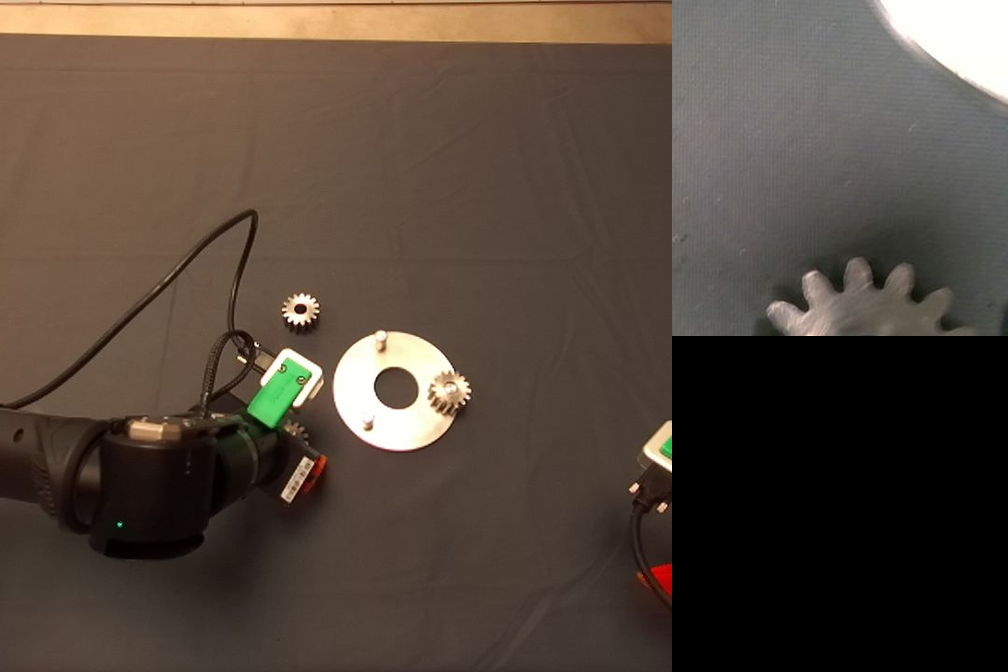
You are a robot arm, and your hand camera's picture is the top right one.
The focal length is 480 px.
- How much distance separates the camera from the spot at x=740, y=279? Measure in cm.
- 10 centimeters
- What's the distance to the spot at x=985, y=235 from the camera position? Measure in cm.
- 11 centimeters
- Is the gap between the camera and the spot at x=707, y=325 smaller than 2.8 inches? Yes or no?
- No
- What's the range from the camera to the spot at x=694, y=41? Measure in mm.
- 110 millimeters
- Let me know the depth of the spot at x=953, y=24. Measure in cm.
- 11 centimeters
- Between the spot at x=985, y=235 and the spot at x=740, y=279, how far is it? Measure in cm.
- 6 centimeters
